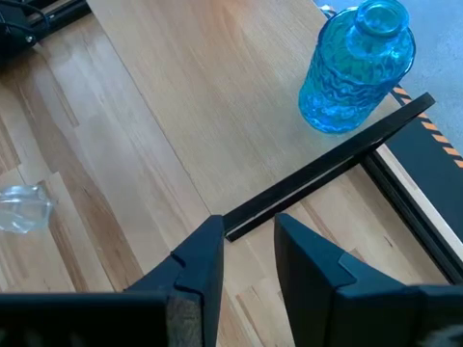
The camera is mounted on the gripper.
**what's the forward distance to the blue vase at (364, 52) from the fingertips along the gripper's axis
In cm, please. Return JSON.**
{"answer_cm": 11.0}

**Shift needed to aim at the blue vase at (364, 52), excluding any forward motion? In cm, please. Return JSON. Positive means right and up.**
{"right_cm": 7.8, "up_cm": 5.9}

